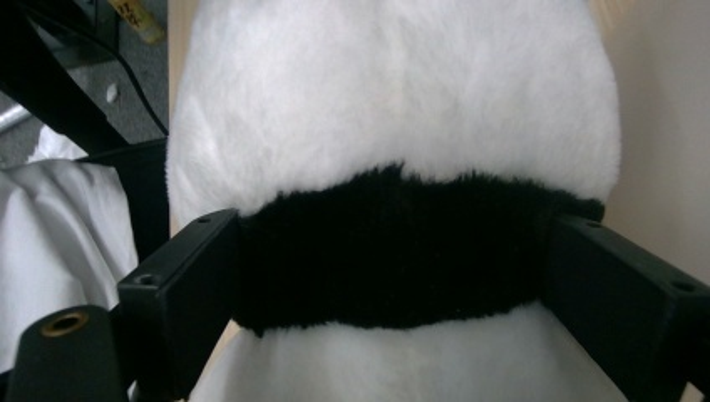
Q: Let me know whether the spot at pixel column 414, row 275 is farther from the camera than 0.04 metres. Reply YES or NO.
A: YES
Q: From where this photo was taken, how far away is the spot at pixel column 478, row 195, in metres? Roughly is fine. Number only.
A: 0.08
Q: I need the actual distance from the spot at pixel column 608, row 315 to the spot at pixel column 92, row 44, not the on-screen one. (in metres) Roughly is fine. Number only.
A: 1.39
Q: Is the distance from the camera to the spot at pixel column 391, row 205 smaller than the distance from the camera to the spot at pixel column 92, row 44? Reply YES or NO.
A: YES
